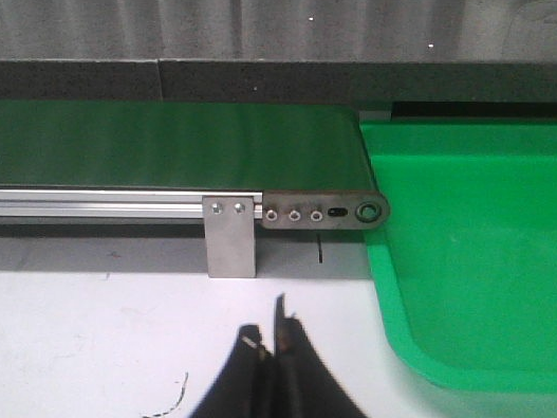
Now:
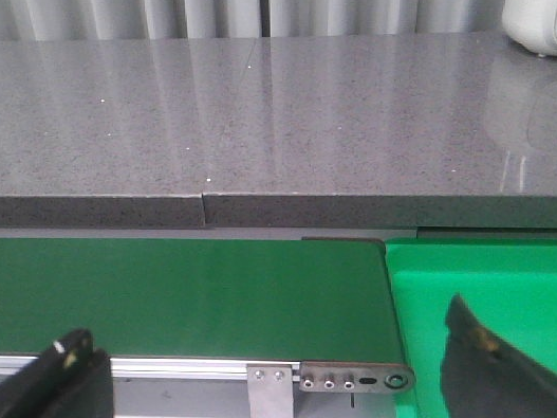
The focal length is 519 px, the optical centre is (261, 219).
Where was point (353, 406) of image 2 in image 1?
[321, 261]
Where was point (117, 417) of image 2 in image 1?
[57, 273]
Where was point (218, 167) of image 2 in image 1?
[177, 41]
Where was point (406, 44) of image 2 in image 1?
out of view
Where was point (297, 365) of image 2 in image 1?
[259, 196]
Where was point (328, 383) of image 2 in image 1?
[293, 214]
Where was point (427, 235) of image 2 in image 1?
[402, 118]
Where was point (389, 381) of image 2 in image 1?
[361, 213]
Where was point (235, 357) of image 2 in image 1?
[189, 188]
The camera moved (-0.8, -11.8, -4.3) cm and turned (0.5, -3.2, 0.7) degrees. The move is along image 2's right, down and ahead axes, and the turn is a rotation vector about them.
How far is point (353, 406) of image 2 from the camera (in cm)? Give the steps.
Match in image 1: (321, 261)
Lens distortion: small
With the camera's turn undone = (321, 261) rotated by (-0.5, 3.2, -0.7) degrees = (351, 265)
Shift in y = 265 − 406 = -141 px
Pixels from centre = 265 − 219 = 46 px
Depth = (focal length × move down − pixels from centre × move ahead) / shift = (519 × (-11.8) − 46 × (-4.3)) / (-141) = (-6124.2 − (-197.8)) / (-141) = -5926.4 / (-141) = 42.0 cm
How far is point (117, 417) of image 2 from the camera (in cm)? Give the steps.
Match in image 1: (57, 273)
Lens distortion: small
With the camera's turn undone = (57, 273) rotated by (-0.5, 3.2, -0.7) degrees = (90, 279)
Shift in y = 279 − 417 = -138 px
Pixels from centre = 279 − 219 = 60 px
Depth = (focal length × move down − pixels from centre × move ahead) / shift = (519 × (-11.8) − 60 × (-4.3)) / (-138) = (-6124.2 − (-258)) / (-138) = -5866.2 / (-138) = 42.5 cm
